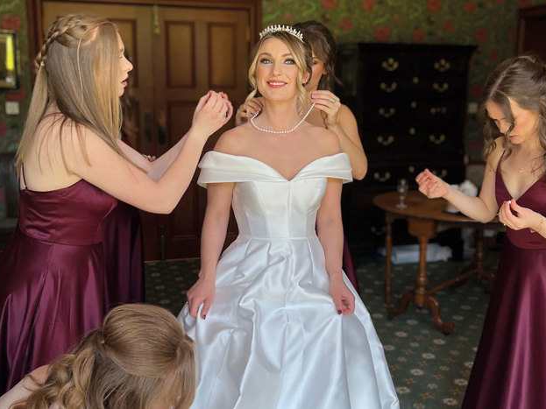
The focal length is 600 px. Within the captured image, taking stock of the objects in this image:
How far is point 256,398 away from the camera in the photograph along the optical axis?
1.88 metres

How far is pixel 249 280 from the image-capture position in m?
2.11

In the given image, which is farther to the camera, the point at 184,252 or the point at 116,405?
the point at 184,252

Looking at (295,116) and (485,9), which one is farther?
(485,9)

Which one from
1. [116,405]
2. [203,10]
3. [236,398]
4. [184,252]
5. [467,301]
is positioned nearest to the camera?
[116,405]

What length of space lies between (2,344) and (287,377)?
35.6 inches

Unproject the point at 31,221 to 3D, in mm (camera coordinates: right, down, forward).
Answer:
(-747, 52, 1859)

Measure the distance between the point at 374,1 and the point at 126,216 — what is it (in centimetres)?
390

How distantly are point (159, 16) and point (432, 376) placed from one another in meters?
3.72

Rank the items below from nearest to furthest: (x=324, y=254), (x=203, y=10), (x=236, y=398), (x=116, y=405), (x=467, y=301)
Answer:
(x=116, y=405)
(x=236, y=398)
(x=324, y=254)
(x=467, y=301)
(x=203, y=10)

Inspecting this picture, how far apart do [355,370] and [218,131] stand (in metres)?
1.50

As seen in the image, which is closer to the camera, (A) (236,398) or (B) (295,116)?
(A) (236,398)

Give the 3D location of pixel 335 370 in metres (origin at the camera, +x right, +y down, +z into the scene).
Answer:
(0.20, 0.54, 1.95)

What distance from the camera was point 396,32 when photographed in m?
5.88

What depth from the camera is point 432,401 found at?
297cm

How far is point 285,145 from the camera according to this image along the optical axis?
7.20 feet

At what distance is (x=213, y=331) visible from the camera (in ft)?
6.64

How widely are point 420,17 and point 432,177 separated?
13.9ft

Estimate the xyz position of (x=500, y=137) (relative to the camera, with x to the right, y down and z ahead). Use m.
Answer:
(0.85, -0.25, 2.24)

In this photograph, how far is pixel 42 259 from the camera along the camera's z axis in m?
1.85

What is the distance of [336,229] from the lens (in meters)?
2.26

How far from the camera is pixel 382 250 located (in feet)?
18.5

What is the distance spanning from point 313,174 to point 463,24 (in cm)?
466
